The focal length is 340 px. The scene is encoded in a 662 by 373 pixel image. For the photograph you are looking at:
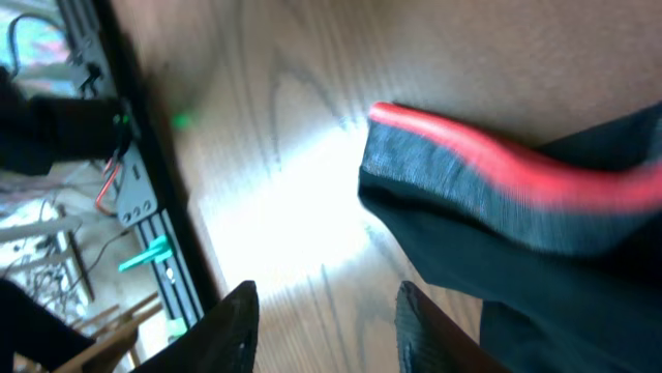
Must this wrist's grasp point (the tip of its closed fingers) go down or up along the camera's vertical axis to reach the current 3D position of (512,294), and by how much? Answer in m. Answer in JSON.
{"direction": "down", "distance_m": 0.024}

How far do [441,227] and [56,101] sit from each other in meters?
0.345

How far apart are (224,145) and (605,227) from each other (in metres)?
0.279

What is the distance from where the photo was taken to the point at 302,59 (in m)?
0.262

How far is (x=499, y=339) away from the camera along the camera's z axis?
0.191m

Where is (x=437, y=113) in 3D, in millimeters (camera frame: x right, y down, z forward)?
(72, -47, 222)

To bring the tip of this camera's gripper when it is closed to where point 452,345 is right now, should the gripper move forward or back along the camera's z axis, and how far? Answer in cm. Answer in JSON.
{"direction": "back", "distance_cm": 3.0}

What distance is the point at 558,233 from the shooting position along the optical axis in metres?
0.167

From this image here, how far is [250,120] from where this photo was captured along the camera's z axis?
29.3 centimetres

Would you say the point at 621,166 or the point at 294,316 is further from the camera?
the point at 294,316

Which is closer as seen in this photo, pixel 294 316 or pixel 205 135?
pixel 294 316

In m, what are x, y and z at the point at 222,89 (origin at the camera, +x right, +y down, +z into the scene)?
(-0.095, -0.086, 0.303)

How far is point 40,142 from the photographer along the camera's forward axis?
11.05 inches

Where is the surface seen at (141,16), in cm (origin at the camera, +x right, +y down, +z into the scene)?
(-19.1, -17.3, 34.0)

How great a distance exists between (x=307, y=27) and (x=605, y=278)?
0.242 metres

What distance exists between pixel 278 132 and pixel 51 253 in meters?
2.882

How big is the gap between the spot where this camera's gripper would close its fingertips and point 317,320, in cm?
21.1

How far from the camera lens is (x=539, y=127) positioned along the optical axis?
0.645ft

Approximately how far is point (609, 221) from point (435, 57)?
133mm

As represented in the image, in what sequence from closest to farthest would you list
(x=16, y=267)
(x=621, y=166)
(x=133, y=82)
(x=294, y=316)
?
1. (x=621, y=166)
2. (x=294, y=316)
3. (x=133, y=82)
4. (x=16, y=267)

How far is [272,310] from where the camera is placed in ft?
1.018

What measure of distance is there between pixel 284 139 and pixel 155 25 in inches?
7.47

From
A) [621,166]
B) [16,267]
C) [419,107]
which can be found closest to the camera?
[621,166]

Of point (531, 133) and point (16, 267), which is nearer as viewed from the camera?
point (531, 133)

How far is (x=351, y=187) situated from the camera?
257 millimetres

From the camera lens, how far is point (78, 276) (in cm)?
230.9

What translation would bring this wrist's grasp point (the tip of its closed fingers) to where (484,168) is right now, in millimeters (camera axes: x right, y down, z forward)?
(87, -44, 91)
